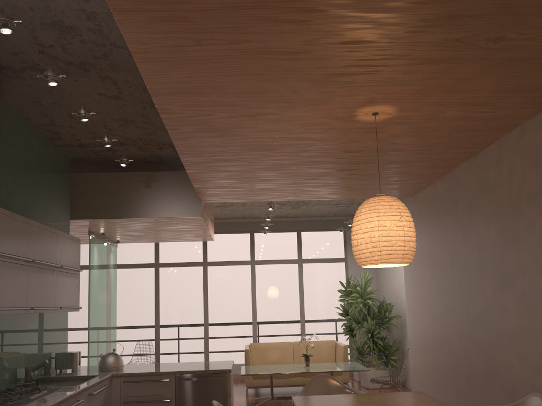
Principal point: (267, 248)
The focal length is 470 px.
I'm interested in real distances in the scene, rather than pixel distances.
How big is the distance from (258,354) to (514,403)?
5558 millimetres

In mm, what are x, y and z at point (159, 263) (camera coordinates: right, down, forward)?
(-2301, 313, 9952)

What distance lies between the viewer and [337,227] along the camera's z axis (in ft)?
33.3

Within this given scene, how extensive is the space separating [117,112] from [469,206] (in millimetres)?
3407

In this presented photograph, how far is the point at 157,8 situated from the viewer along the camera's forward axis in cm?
197

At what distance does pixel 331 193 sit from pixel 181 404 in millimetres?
2825

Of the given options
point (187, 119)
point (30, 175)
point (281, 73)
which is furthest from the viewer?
point (30, 175)

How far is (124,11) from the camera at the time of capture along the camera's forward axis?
1981mm

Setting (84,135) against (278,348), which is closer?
(84,135)

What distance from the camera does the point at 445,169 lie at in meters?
4.58

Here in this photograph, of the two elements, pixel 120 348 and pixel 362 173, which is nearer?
pixel 362 173

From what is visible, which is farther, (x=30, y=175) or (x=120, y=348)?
(x=120, y=348)

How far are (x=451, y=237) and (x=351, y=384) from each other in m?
4.93

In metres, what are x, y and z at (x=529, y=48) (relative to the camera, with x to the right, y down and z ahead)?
(1.34, -1.02, 2.39)

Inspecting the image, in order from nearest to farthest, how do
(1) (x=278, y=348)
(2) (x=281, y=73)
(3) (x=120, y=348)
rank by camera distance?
(2) (x=281, y=73), (1) (x=278, y=348), (3) (x=120, y=348)

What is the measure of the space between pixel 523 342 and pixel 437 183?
2024 mm

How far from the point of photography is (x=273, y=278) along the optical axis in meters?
10.0

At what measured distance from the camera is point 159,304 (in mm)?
9842

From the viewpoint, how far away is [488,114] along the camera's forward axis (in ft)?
10.6

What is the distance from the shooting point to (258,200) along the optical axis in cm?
563

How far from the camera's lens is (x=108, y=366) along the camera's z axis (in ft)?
16.0

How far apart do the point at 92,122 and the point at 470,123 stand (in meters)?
3.47

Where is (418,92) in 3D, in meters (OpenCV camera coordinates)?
(0.92, -0.95, 2.85)
